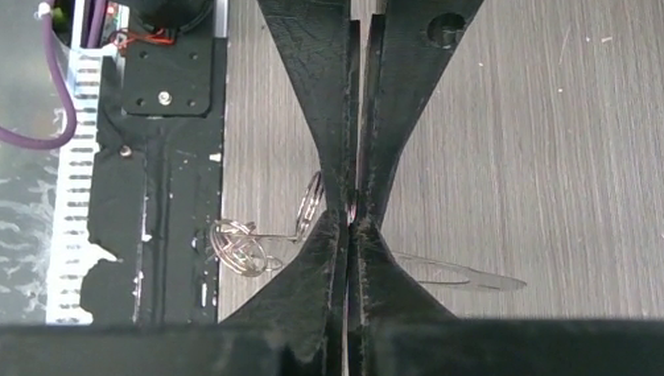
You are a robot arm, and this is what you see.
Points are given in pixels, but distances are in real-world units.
How far does pixel 618,83 sit from pixel 317,15? Answer in a sentence.
Answer: The distance from pixel 317,15 to pixel 618,83 is 456mm.
Depth to pixel 317,15, please. Answer in a sentence.
Answer: From the lens, pixel 317,15 is about 109mm away.
Estimate how far from the lens pixel 452,21 is. Answer in a sentence.
Answer: Pixel 452,21 appears at a camera distance of 112mm.
Camera distance of pixel 618,83? Answer in a sentence.
Answer: Pixel 618,83 has a depth from the camera of 484mm.
How far off is pixel 634,334 from whoever took this picture? Answer in a sentence.
Answer: From the lens, pixel 634,334 is about 34mm away.
